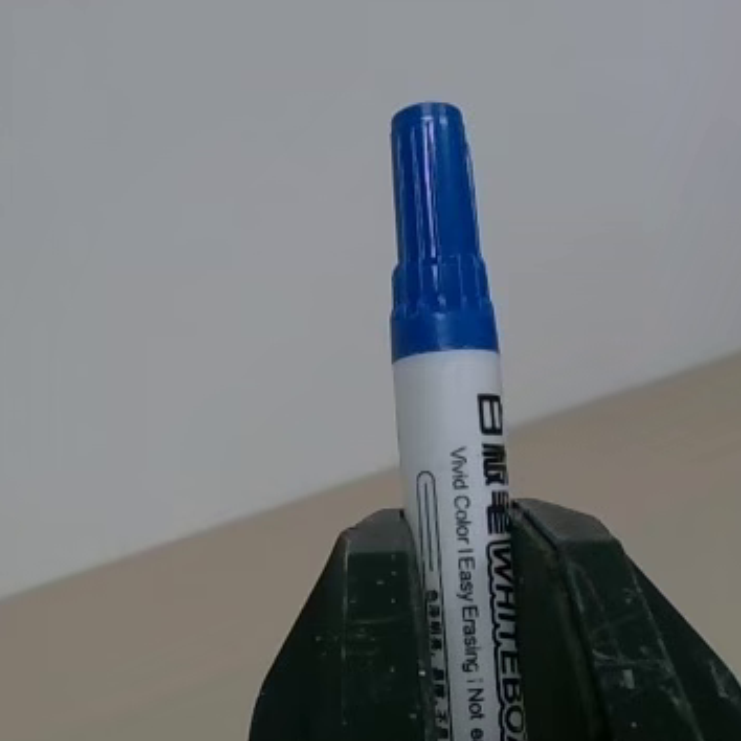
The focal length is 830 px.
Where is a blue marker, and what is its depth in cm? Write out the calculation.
Pixel: (440, 482)
Edge pixels: (409, 524), (509, 515)
Apparent size = √((509 - 409)² + (524 - 515)²) = 100 px
True size ≈ 1.1 cm
Depth = focal length × true size / apparent size = 830 × 1.1 / 100 = 9.1 cm
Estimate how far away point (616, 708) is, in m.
0.062
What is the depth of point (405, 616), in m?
0.072
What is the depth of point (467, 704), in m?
0.090
